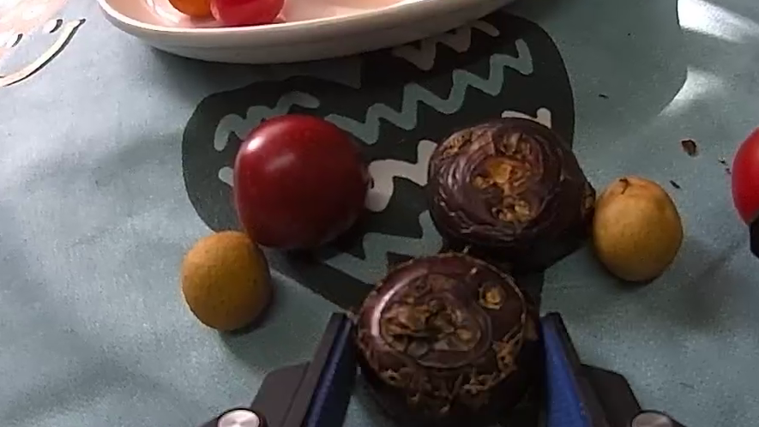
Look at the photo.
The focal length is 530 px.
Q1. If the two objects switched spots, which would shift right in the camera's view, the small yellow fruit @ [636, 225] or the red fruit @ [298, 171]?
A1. the red fruit

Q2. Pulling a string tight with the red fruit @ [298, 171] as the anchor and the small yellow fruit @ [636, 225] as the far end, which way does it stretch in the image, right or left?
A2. right

